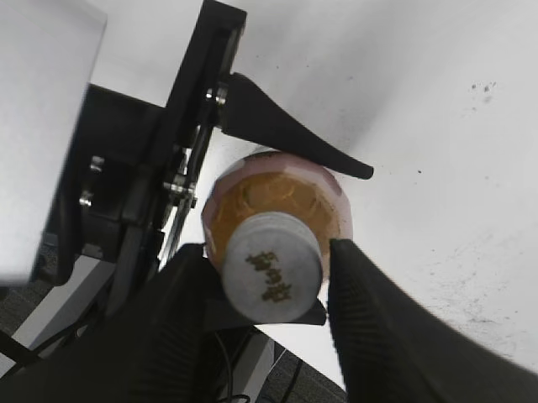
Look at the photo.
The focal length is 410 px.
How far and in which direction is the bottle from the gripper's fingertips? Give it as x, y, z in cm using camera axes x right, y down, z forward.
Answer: (-0.2, -1.8, 2.4)
